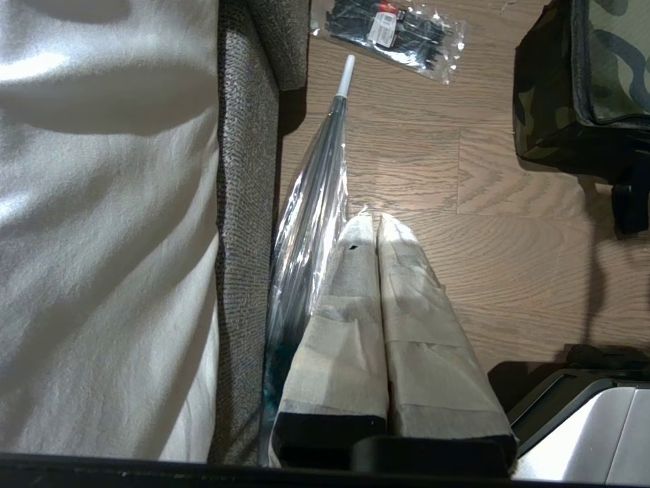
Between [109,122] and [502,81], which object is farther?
[502,81]

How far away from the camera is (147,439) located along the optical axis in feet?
0.689

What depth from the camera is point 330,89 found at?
0.664 metres

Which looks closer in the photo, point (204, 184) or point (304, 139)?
point (204, 184)

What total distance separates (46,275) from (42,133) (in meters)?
0.046

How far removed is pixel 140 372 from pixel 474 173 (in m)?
0.560

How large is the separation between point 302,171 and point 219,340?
374 mm

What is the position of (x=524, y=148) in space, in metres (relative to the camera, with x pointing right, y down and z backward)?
(0.284, -0.136, -0.620)

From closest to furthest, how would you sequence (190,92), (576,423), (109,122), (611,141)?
1. (109,122)
2. (190,92)
3. (576,423)
4. (611,141)

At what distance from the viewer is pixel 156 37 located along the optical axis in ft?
0.681

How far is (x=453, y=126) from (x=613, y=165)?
21.9cm

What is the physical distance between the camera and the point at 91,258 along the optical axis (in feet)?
0.546

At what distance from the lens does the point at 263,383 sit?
52.3 centimetres

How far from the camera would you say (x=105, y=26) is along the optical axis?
0.172m

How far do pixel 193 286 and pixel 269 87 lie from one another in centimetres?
27.9

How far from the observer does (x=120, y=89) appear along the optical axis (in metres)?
0.180

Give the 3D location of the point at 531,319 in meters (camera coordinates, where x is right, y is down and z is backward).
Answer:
(0.297, 0.109, -0.623)

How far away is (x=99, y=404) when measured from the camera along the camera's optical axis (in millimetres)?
177

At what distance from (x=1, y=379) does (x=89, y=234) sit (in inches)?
2.25

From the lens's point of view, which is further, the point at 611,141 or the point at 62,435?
the point at 611,141

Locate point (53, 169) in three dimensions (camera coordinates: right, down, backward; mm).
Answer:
(-90, -25, -146)

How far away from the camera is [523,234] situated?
0.635 meters

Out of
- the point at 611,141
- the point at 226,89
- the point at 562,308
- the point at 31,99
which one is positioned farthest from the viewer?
the point at 562,308
